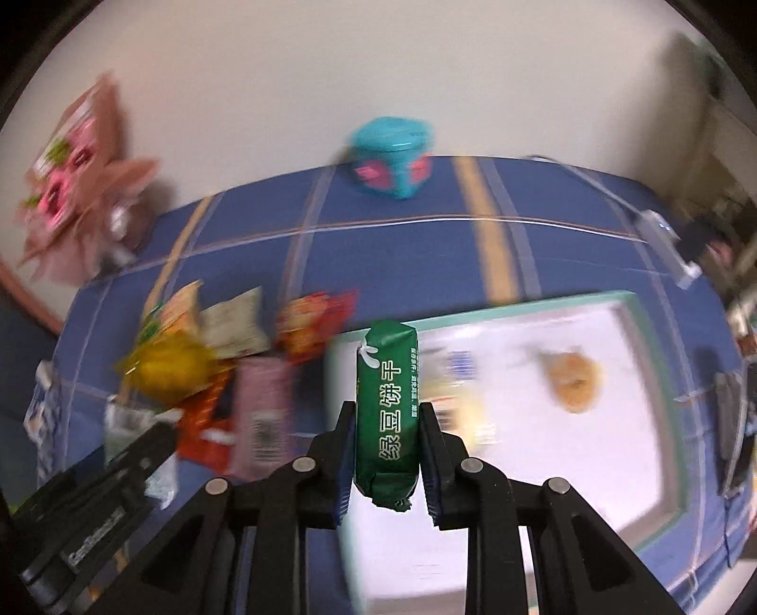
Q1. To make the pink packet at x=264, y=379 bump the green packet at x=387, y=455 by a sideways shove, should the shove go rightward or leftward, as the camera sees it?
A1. rightward

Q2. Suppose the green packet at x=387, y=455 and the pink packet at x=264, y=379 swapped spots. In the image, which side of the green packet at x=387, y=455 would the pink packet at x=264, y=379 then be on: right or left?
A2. right

